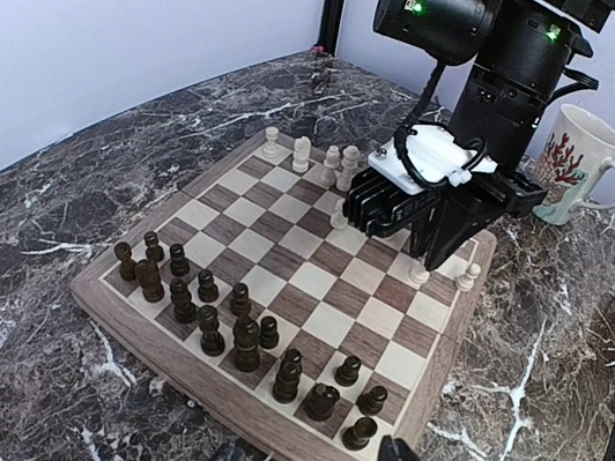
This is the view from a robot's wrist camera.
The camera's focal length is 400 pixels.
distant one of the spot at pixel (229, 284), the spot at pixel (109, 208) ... spot at pixel (109, 208)
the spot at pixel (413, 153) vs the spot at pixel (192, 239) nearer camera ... spot at pixel (413, 153)
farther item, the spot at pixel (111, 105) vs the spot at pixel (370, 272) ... spot at pixel (111, 105)
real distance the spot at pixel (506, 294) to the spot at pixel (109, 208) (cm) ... 41.9
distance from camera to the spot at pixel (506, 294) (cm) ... 36.4
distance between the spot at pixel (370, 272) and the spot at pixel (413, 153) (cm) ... 12.9
